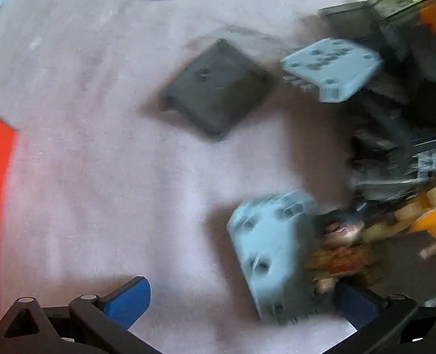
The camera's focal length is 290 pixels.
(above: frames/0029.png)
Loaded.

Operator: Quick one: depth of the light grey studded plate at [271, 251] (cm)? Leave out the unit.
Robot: 14.1
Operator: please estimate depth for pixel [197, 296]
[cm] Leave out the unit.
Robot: 14.4
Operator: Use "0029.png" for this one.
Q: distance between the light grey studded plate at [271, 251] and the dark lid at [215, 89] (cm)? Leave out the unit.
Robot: 10.7
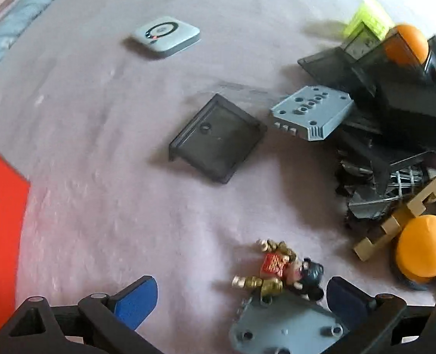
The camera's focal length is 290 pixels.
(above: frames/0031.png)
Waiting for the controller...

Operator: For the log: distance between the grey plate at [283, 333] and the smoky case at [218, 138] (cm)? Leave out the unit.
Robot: 14.1
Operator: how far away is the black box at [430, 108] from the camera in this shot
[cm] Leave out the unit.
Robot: 14.5
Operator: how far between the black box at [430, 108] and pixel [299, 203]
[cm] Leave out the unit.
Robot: 11.1
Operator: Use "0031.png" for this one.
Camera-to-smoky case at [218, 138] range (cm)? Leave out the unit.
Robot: 21.4
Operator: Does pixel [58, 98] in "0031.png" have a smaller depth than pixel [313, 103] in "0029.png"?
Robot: No
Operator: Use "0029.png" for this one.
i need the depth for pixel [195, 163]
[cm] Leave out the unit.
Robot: 17.4
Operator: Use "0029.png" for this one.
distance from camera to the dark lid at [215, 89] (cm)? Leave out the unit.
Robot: 18.2
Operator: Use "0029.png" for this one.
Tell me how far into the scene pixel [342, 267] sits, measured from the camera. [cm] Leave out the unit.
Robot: 12.7
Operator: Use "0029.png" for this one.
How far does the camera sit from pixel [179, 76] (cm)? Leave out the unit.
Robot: 18.0
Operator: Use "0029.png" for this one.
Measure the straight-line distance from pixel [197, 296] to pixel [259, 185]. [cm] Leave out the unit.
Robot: 7.1
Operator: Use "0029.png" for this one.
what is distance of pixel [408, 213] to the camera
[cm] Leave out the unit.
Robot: 12.5
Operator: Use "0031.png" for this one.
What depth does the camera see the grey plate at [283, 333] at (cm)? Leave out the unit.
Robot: 14.2
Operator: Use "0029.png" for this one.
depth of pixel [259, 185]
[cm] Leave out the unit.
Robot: 16.3
